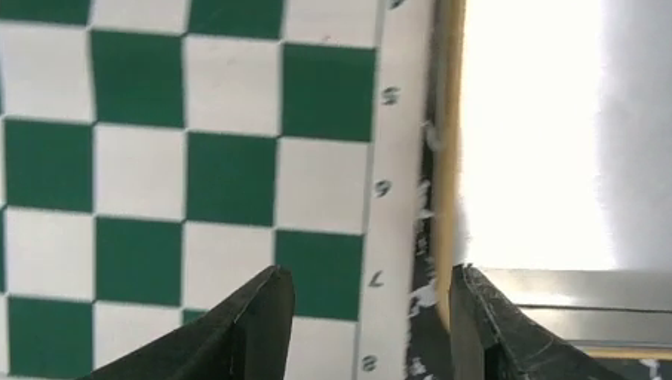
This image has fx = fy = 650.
What's the 3D distance the point at (63, 162) to the point at (614, 202), in cm?
22.2

I'm wondering how far the point at (457, 129) is from the point at (496, 284). (in cm)
6.7

Quick check: how far is the point at (583, 313) from the point at (285, 46), in cm?
16.1

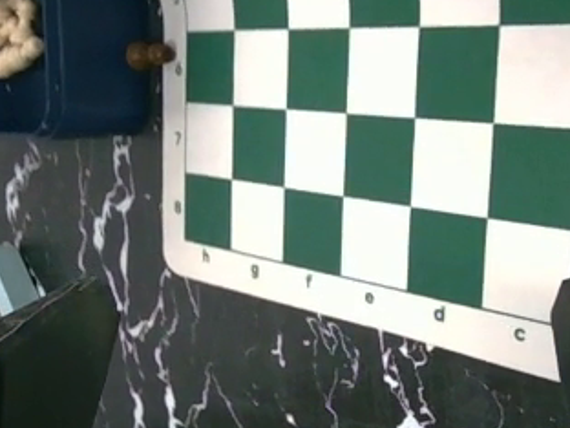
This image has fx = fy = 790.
What's the 3D distance the point at (302, 55) to the point at (528, 86), in cm?
11.6

I'm wondering how far the point at (148, 127) is from the point at (13, 344). (in cm)
34.9

Quick check: how far is the point at (13, 235) from the point at (390, 28), in cm?
35.1

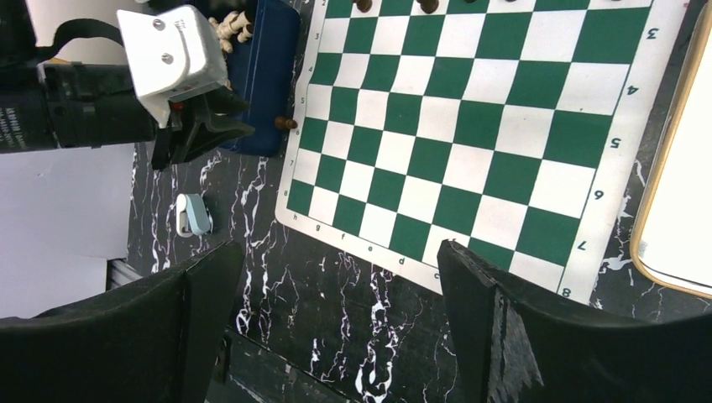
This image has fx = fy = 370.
What's the 3D distance the point at (244, 367) to the point at (526, 368), in cm?
49.9

I'm wondering how far the point at (552, 368) is from the point at (622, 249). (in cm)
23.4

Quick check: how far is the point at (451, 133) from the point at (631, 229), in cm?
15.0

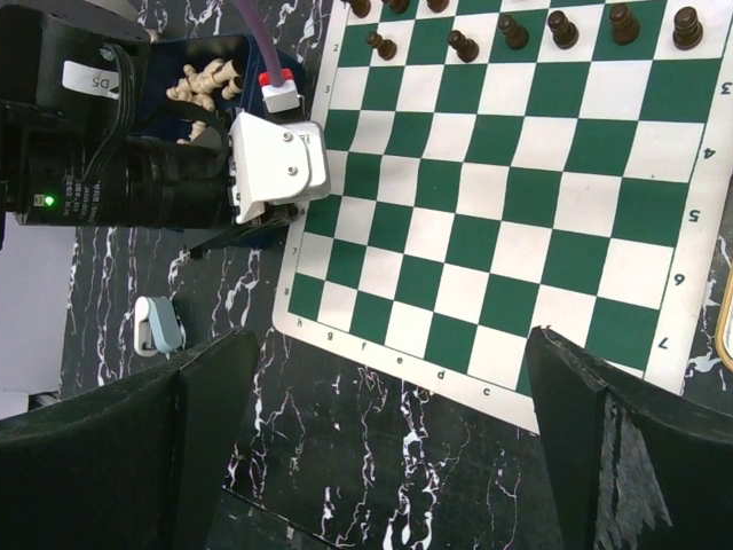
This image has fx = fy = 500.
What's the 3D distance the point at (298, 440) to the point at (180, 293), in cm?
22.6

I'm wondering how far the point at (166, 220) is from the point at (656, 512). (in cm)
31.8

Quick check: how far is the point at (645, 495) from the point at (383, 194), in cm?
34.5

